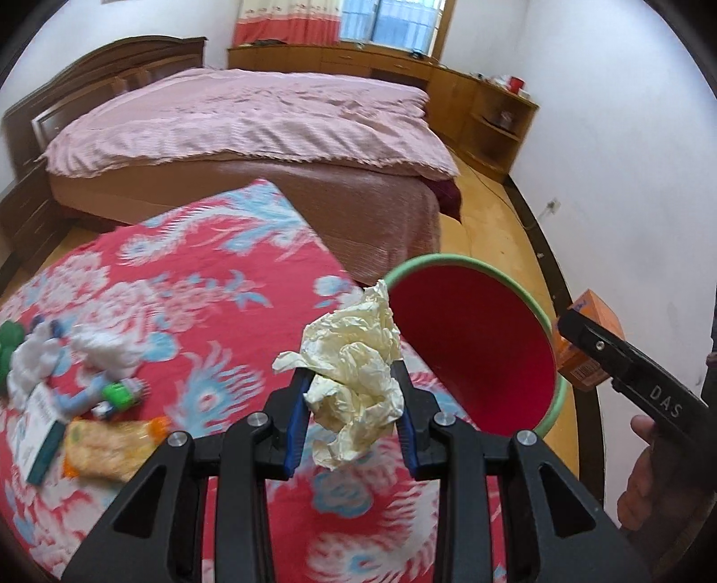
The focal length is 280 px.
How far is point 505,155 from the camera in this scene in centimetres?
187.6

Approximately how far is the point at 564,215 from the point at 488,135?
1243 millimetres

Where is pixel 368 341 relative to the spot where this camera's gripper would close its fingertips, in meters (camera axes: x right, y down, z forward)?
(0.006, -0.016, -0.014)

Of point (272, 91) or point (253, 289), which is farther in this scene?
point (272, 91)

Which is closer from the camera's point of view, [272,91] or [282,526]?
[282,526]

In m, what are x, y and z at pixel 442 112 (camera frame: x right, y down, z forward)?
(0.841, -1.790, 2.144)

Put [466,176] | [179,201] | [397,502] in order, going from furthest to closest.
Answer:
[466,176] > [179,201] > [397,502]

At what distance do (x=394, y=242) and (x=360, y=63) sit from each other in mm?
2535

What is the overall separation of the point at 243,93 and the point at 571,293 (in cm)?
189.2

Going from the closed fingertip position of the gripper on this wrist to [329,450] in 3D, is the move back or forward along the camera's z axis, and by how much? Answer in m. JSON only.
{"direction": "back", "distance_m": 0.037}

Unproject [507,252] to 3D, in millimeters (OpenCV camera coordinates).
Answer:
(829, -243, 1328)

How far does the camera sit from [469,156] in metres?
2.03

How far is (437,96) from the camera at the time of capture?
206.5cm

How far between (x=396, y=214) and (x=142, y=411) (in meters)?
0.64

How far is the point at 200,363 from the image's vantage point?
0.584ft

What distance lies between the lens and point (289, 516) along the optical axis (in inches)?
4.90

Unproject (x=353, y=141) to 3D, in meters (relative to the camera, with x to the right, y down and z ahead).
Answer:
(-0.005, -0.387, 0.607)

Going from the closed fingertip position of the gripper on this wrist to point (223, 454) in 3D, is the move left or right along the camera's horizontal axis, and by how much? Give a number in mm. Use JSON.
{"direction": "left", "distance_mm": 34}

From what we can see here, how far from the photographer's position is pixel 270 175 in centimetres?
62.0

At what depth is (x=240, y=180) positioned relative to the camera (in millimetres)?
629

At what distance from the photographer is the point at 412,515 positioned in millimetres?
133

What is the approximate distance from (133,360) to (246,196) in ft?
0.79

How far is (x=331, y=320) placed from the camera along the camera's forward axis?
12.0 cm

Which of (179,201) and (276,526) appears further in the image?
(179,201)

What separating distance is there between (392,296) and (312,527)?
24.7cm

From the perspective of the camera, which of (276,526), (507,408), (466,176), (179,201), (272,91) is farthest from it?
(466,176)

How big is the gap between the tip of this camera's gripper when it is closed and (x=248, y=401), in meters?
0.09
